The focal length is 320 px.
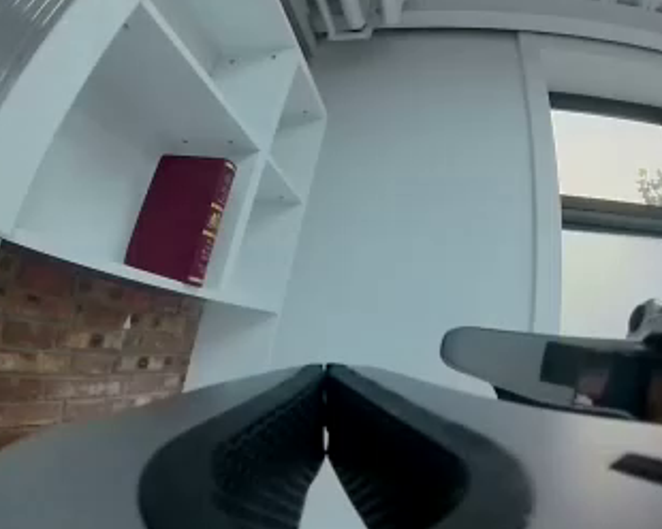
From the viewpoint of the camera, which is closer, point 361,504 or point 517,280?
point 361,504

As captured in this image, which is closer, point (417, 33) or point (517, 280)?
point (517, 280)

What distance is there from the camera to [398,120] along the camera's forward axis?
1262mm

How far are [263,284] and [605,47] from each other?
6.360 feet

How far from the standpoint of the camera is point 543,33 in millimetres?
1196

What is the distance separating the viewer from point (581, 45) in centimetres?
113.3

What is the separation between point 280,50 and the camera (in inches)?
27.77

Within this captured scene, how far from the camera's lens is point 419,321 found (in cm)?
106.5

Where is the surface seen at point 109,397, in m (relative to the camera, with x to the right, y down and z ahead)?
(-0.539, 0.349, 0.698)

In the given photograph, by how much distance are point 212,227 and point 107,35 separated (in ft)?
1.072

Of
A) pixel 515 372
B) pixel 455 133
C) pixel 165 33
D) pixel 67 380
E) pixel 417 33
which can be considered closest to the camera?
pixel 515 372

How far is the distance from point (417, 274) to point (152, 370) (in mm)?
878

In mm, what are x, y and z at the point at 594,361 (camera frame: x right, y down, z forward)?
(114, 46, 119)

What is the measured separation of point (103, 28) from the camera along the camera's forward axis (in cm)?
24.2

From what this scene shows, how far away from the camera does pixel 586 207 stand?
1207 millimetres

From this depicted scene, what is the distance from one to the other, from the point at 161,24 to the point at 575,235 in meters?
1.566

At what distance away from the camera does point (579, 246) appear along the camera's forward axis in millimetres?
1185

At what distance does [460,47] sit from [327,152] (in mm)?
870

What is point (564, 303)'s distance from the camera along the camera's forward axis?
1.147 m

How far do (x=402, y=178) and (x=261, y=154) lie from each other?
0.701 meters

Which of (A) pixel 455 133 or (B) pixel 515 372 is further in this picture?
(A) pixel 455 133

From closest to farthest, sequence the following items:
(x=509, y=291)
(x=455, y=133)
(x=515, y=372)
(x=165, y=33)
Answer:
(x=515, y=372), (x=165, y=33), (x=509, y=291), (x=455, y=133)

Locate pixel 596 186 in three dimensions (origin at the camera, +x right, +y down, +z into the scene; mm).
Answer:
(1275, -326, 1258)
